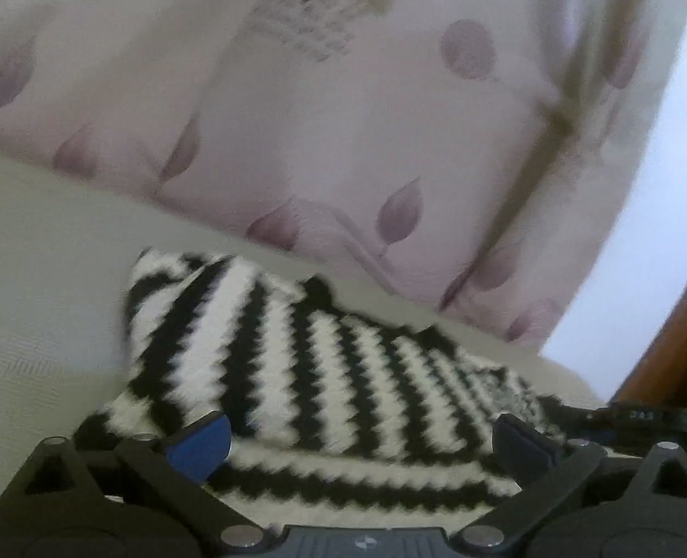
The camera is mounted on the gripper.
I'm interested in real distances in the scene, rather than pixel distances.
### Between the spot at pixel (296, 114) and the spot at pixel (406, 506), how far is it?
About 37.5 centimeters, straight-line.

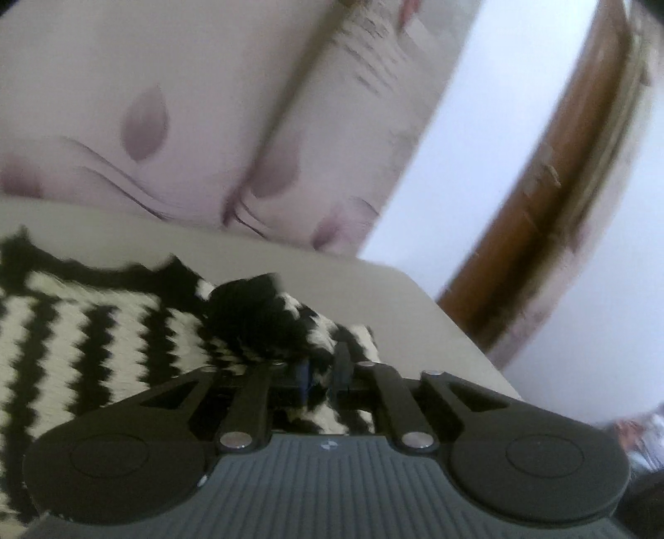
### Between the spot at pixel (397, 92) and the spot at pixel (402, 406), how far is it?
About 40.6 centimeters, straight-line.

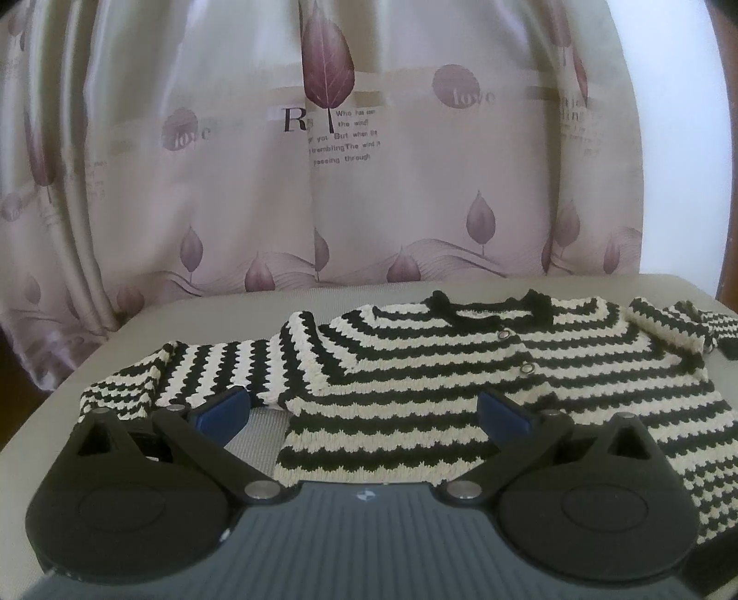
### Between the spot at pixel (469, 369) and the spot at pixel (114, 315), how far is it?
About 67.5 centimeters, straight-line.

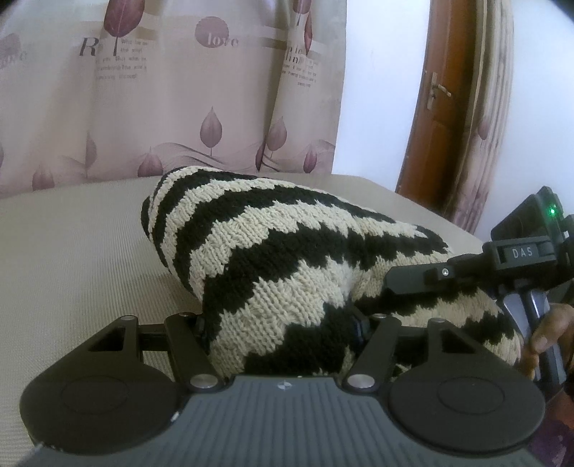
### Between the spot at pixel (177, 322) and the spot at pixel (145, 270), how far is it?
About 20.1 centimeters, straight-line.

